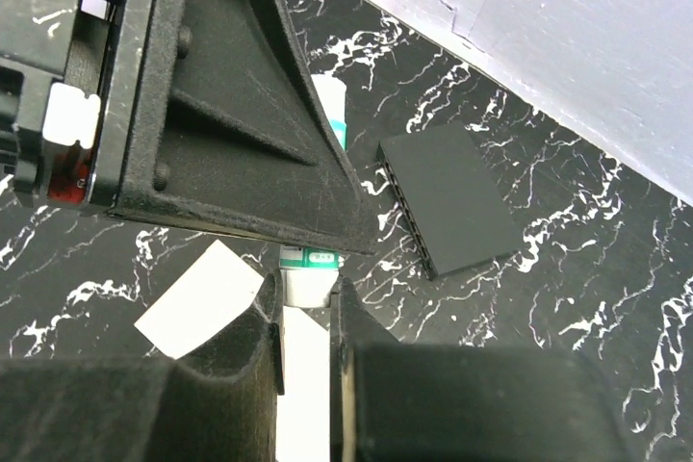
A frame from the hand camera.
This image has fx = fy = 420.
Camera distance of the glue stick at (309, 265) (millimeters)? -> 128 mm
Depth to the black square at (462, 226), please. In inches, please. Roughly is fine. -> 16 in
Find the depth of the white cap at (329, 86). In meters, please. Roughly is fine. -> 0.13 m
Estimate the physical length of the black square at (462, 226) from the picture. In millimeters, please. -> 157 mm
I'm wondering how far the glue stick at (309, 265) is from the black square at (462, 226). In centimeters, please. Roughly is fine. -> 32 cm
